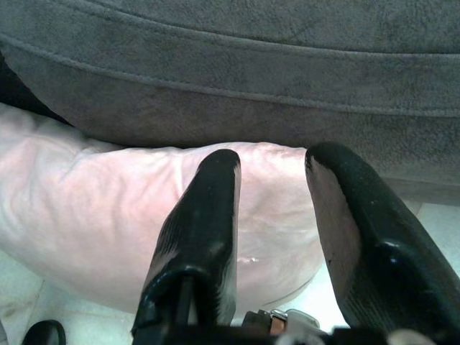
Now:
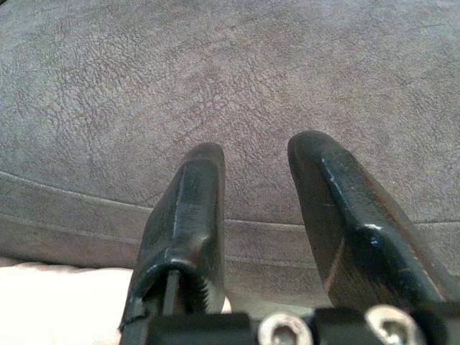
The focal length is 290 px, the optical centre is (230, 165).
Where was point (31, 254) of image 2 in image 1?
[137, 127]
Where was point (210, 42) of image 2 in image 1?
out of view
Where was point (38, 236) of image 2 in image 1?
[153, 100]
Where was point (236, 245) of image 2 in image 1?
[390, 87]
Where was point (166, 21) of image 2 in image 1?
out of view
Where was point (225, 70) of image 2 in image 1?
out of view
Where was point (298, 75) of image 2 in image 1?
out of view
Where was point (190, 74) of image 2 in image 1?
out of view
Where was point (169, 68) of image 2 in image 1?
out of view
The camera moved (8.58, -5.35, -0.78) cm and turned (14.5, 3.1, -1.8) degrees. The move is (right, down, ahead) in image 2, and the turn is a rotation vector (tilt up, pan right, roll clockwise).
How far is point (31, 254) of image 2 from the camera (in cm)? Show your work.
Match in image 1: (137, 127)
Lens distortion: small
Corrected for the turn = (137, 127) rotated by (-14.5, -3.1, 1.8) degrees = (120, 198)
Shift in x = 120 − 31 = 89 px
Pixels from centre = 120 − 230 = -110 px
Depth = (focal length × move right − pixels from centre × move ahead) / shift = (290 × 8.58 − (-110) × (-0.78)) / 89 = (2488.2 − 85.8) / 89 = 2402.4 / 89 = 27.0 cm
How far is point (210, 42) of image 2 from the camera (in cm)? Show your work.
Match in image 1: out of view, so can't triangulate
Depth ≈ 20.1 cm
